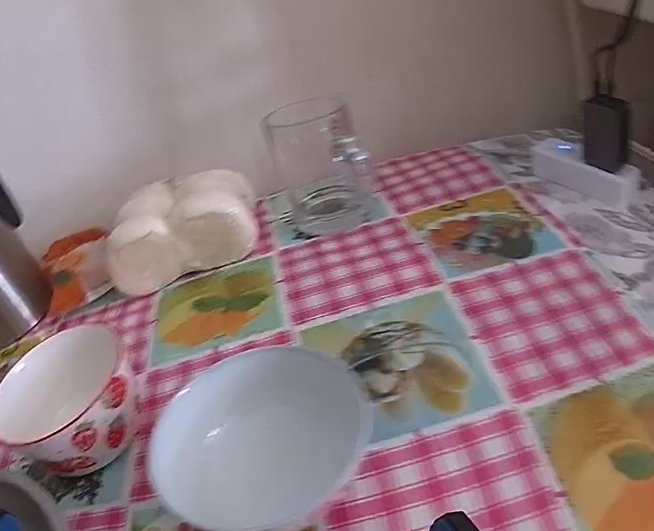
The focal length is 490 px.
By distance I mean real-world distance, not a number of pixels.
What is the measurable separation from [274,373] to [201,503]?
3.29 inches

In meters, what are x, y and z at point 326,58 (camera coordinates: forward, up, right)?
(0.552, 0.250, 0.010)

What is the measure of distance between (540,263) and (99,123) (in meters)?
0.50

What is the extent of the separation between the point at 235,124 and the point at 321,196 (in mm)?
176

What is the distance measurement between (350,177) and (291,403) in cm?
24.8

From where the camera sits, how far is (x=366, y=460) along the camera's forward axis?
25.8 cm

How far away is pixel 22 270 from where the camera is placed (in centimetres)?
47.3

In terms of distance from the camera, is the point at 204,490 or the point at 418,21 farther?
the point at 418,21

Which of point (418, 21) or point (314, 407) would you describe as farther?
point (418, 21)

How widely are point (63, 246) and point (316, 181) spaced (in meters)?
0.31

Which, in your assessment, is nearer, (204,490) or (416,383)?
(204,490)

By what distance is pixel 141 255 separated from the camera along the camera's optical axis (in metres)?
0.43

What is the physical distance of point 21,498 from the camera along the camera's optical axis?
206 mm

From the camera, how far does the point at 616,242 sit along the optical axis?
14.63 inches

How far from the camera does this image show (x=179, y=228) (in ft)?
1.43

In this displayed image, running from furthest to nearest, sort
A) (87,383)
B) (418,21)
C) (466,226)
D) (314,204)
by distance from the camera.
(418,21)
(314,204)
(466,226)
(87,383)

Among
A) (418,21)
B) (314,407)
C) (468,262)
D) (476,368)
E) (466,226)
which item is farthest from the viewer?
(418,21)

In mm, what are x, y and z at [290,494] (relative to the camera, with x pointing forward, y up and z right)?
(222, -113, -15)

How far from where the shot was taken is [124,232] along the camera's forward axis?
1.413ft

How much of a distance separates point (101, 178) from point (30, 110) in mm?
132

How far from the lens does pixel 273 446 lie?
0.25 metres

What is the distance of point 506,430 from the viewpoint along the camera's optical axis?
254mm

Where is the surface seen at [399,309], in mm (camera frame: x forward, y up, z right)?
(357, -31, 54)
